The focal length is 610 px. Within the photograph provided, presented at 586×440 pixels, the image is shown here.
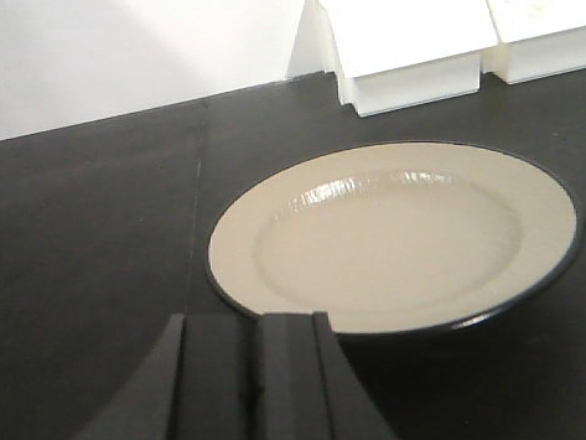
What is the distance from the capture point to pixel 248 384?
9.8 cm

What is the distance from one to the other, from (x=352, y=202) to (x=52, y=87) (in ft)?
1.847

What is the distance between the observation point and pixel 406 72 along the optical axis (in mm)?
642

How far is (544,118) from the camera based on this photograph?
583 millimetres

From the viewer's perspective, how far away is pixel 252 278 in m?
0.365

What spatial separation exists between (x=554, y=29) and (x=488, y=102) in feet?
0.299

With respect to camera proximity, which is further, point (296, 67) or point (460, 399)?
point (296, 67)

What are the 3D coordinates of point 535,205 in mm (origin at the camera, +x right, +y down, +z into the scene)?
(143, -9, 377)

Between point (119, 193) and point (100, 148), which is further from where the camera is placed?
point (100, 148)

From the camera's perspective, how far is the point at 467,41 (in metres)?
0.625

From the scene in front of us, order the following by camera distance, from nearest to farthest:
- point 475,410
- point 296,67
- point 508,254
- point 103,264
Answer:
1. point 475,410
2. point 508,254
3. point 103,264
4. point 296,67

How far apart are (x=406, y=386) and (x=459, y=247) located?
94mm

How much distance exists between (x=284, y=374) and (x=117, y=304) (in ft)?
1.220

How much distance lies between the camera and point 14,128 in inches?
33.32

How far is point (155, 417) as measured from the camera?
0.277ft

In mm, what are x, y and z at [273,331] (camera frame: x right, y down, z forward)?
(-4, 20, 109)

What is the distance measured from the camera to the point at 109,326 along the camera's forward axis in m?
0.424

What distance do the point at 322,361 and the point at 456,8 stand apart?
610 mm

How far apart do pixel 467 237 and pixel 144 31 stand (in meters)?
0.580

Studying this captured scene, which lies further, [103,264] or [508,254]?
[103,264]

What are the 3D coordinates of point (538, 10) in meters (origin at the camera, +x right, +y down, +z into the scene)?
(0.245, -0.211, 0.633)

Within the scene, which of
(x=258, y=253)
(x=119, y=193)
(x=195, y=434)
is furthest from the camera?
(x=119, y=193)

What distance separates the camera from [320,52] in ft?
2.757
